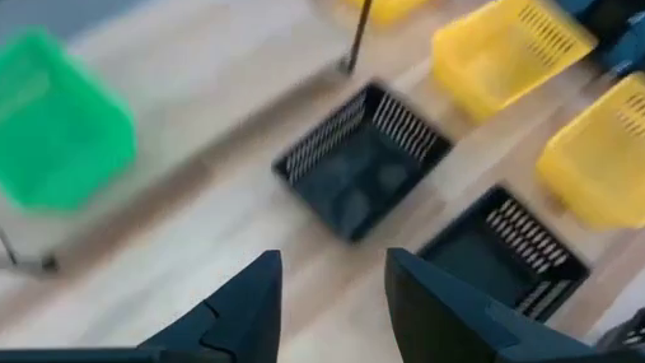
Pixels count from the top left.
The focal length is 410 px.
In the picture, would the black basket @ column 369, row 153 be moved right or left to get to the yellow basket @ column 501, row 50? right
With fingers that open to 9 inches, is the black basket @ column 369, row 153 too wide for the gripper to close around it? no
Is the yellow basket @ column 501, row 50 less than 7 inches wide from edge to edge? yes
